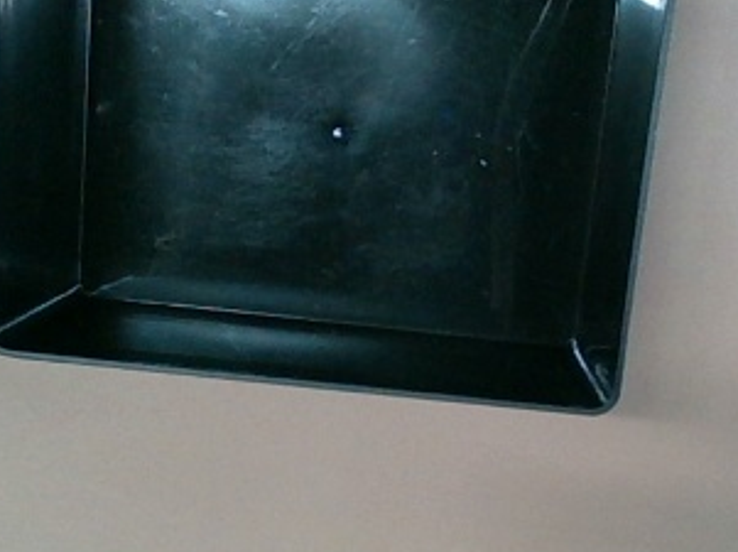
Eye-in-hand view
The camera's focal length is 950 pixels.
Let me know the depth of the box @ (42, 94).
Maybe 52.2 cm.
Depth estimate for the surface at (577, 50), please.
Roughly 53.3 cm.
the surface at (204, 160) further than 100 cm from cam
No.
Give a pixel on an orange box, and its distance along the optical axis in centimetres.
I'd need a view that shows the orange box, and this one doesn't.
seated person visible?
No.
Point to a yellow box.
I'd need a view that shows the yellow box, and this one doesn't.
